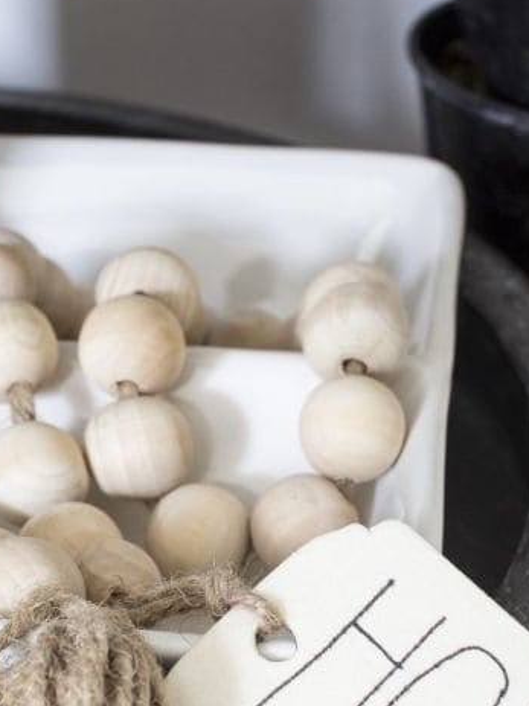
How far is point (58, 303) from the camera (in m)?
0.440
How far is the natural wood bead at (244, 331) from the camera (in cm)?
43.7
